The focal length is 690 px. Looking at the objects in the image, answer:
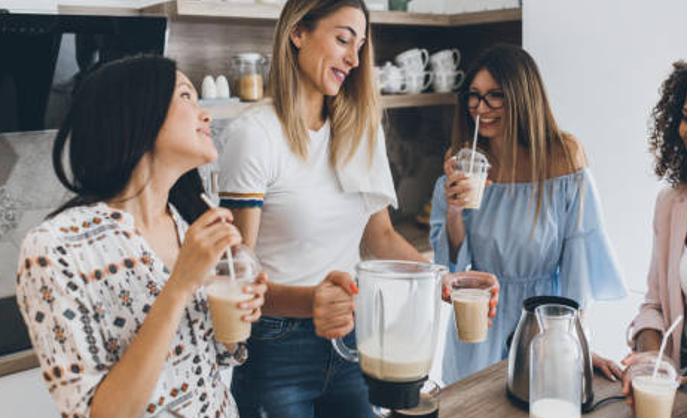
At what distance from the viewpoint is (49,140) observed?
8.72ft

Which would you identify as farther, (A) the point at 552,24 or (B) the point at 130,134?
(A) the point at 552,24

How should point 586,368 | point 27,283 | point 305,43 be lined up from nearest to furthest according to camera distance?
point 27,283 → point 586,368 → point 305,43

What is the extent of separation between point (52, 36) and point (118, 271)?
4.42ft

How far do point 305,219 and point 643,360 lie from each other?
77 cm

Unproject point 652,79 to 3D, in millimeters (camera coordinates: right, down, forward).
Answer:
(1133, -475, 2496)

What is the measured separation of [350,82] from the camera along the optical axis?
5.72ft

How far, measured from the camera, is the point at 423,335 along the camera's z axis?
1.06m

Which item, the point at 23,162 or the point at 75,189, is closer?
the point at 75,189

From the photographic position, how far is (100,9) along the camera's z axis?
268cm

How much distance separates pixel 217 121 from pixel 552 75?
1.44 m

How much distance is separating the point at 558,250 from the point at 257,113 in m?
0.96

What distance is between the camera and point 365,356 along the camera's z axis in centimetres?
110

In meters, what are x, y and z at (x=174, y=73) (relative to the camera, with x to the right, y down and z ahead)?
(-0.30, -0.24, 1.25)

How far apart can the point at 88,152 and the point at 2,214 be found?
1.62 metres

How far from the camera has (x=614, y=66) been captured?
2600 mm

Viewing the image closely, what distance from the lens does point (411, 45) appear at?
376 centimetres

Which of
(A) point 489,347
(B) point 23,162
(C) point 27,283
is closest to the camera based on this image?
(C) point 27,283

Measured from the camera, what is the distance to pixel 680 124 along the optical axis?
70.7 inches

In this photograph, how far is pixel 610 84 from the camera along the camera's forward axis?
2622 millimetres

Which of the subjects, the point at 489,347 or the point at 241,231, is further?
the point at 489,347

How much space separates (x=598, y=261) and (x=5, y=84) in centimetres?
189

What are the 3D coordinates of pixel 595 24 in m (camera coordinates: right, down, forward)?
(0.98, -0.72, 2.64)
